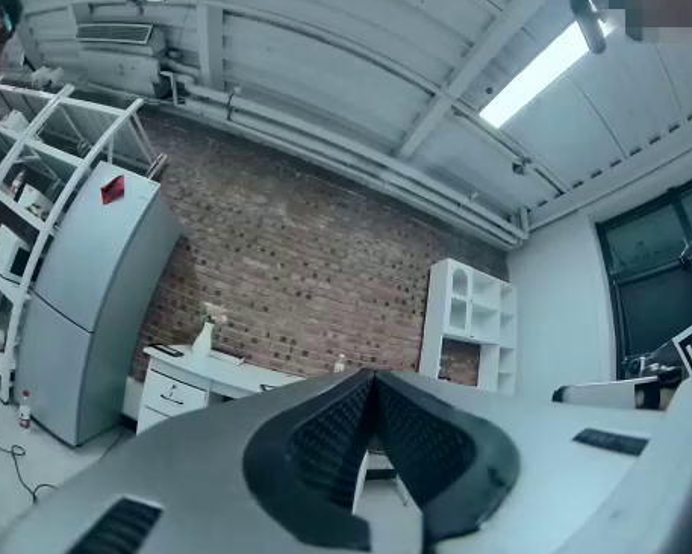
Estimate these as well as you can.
the surface at (504,158) depth from viewpoint = 1.7 m.
straight-line distance the surface at (576,138) to the surface at (309,280) = 2.7 m.
the surface at (359,96) distance to camera = 1.6 m.
the surface at (509,376) camera depth = 1.8 m.
